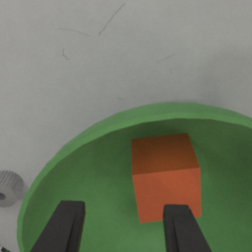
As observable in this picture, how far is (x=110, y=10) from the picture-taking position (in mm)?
188

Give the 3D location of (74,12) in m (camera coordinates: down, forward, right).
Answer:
(-0.071, 0.189, -0.033)

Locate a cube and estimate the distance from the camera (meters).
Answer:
(165, 175), 0.190 meters

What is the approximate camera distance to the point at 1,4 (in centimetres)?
18.7

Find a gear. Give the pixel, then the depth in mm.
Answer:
(4, 189), 236 mm

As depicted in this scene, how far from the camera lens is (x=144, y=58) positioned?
20.3cm

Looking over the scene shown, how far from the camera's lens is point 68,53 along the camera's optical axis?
202 millimetres

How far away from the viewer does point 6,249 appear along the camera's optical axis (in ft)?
0.975

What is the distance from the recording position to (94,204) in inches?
9.82

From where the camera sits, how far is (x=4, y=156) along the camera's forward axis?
0.243 meters

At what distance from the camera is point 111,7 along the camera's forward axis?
0.615 feet

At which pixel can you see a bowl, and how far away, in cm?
[241, 205], 24.2 cm
